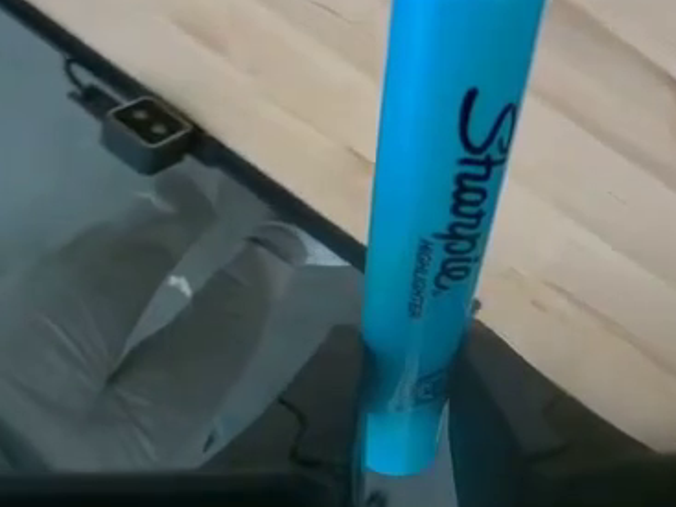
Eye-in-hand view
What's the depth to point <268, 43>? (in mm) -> roughly 385 mm
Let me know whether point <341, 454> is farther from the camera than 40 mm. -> yes
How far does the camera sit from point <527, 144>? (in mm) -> roughly 343 mm
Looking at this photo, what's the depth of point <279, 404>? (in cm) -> roughly 7.3 cm
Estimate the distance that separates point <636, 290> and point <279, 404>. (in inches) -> roughly 13.2 in
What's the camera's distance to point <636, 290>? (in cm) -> roughly 35.3 cm
